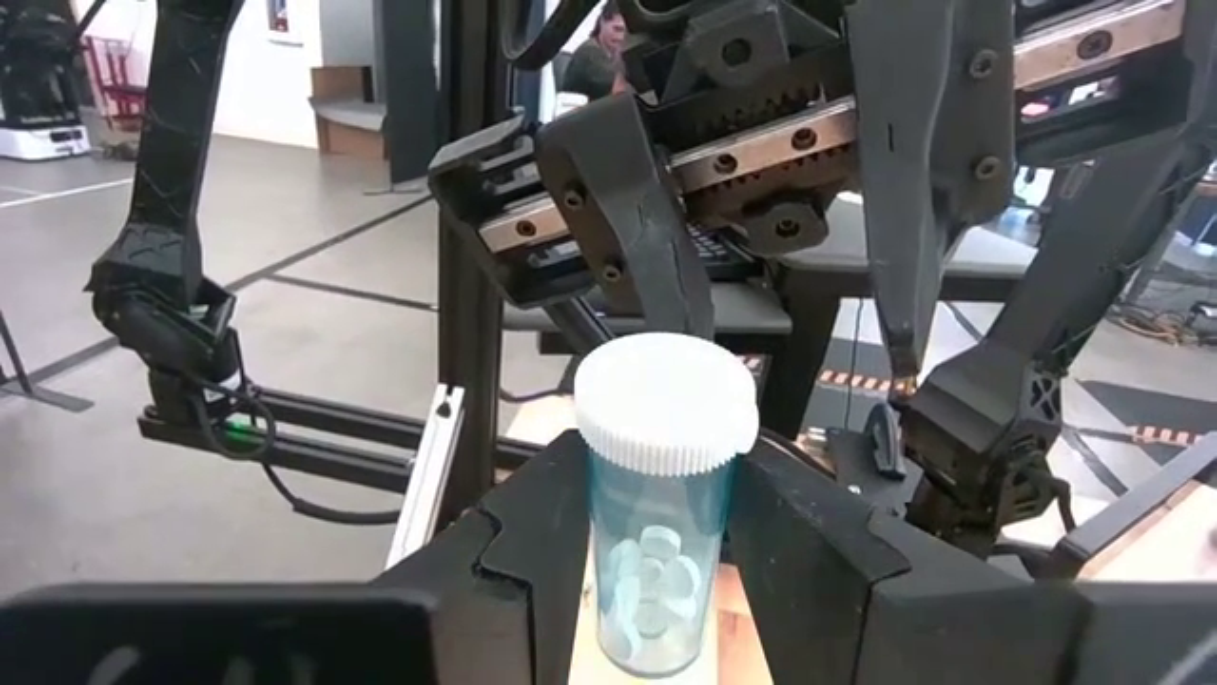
I'd like to know the width of the white cap at (664,411).
Around 2.6 cm.

Give the depth of the white cap at (664,411) relative to the camera.
Around 8.7 cm.

